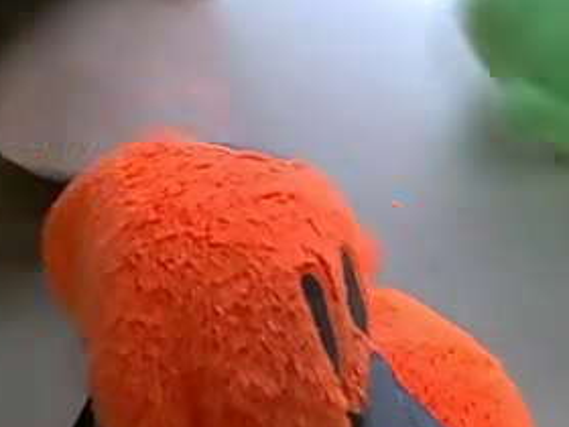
point (179, 279) camera distance (inches)	2.7
point (192, 171) camera distance (inches)	3.2
point (425, 385) camera distance (inches)	3.9
